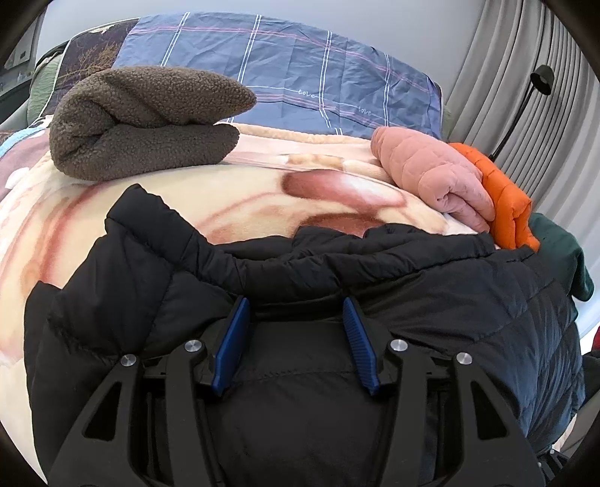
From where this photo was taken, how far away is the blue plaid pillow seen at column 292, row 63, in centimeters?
~67.7 centimeters.
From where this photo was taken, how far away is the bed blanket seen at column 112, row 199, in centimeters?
~16.4 centimeters.
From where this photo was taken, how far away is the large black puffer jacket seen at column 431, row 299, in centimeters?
~11.5 centimeters.
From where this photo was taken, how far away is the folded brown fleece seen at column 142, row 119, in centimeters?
~18.6 centimeters.
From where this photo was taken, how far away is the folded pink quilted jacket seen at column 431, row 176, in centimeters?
~29.6 centimeters.
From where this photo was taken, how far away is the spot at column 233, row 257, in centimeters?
~12.5 centimeters.
